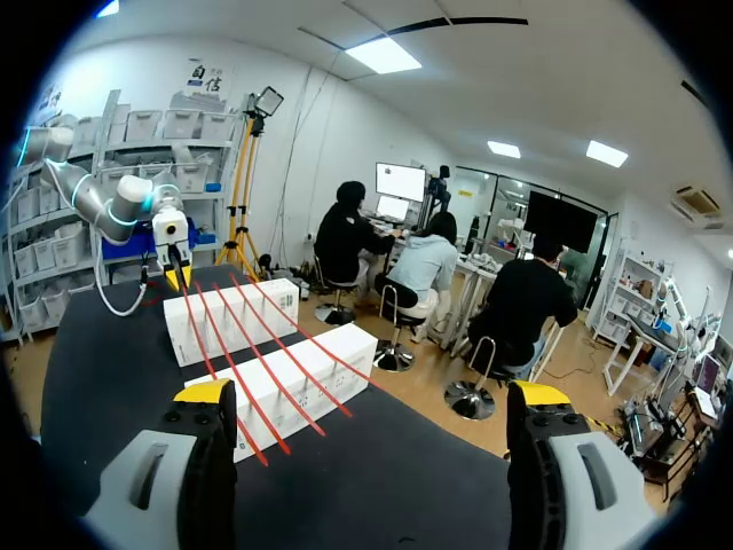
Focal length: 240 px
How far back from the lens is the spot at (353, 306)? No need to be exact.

The spot at (353, 306) sits about 2.4 m away.

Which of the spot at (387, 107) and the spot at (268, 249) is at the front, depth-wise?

Looks like the spot at (268, 249).

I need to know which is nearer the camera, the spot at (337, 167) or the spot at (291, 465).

The spot at (291, 465) is the nearer one.

